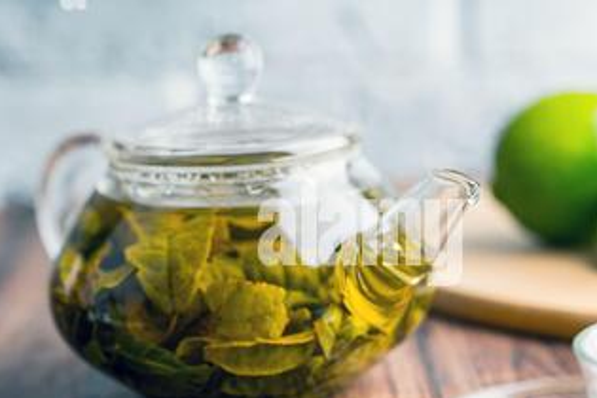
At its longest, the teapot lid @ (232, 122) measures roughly 7 centimetres.
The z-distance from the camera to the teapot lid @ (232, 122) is 59 centimetres.
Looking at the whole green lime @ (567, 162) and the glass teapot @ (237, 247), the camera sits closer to the glass teapot.
